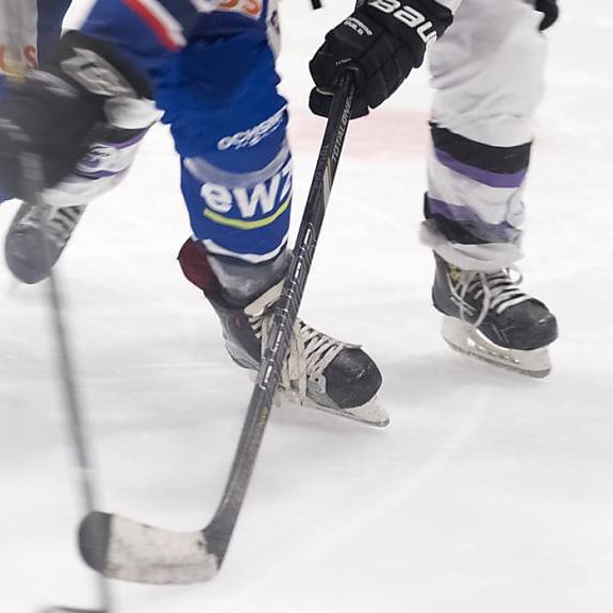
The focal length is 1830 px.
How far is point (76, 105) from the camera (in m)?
3.107
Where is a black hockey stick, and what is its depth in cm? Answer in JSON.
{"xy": [211, 545], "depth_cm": 319.0}
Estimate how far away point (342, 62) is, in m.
3.821
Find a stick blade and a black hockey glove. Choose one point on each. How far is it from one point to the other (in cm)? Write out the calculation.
Stick blade: at (145, 551), depth ≈ 303.9 cm
Black hockey glove: at (55, 113), depth ≈ 307.0 cm
Difference across the image ≈ 74.6 cm
Depth difference = 307.0 - 303.9 = 3.1 cm
Straight-line distance = sqrt(difference across the image^2 + depth difference^2) = sqrt(74.6^2 + 3.1^2) = 74.7 cm
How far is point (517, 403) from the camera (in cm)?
409.2
